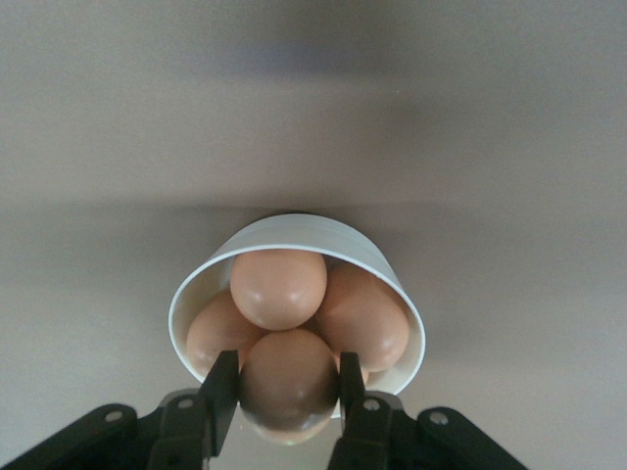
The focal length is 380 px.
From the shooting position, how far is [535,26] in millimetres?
137

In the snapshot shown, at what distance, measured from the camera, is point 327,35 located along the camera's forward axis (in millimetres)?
143

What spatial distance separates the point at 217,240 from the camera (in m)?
0.20

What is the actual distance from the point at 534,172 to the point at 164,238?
0.18 m

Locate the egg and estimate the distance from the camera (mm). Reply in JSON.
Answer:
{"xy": [288, 380], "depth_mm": 145}

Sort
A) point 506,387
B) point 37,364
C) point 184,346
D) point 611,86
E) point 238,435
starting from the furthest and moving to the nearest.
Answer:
point 238,435, point 37,364, point 506,387, point 184,346, point 611,86

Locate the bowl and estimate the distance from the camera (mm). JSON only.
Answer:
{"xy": [295, 232], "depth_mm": 158}

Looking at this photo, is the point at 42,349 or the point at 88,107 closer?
the point at 88,107

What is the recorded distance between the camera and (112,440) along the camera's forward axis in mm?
100

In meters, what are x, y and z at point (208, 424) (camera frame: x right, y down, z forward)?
(-0.033, 0.058, 0.116)

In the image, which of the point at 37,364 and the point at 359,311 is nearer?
the point at 359,311

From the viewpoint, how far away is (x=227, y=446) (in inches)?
12.69

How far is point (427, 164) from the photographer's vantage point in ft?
0.56

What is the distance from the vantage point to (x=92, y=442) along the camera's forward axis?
0.322 ft

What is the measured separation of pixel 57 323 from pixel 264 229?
17.9 centimetres

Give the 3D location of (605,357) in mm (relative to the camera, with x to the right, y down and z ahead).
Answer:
(178, 75, 231)

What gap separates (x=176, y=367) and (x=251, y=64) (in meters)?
0.21

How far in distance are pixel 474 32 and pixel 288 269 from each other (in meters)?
0.11

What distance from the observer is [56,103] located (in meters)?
0.17
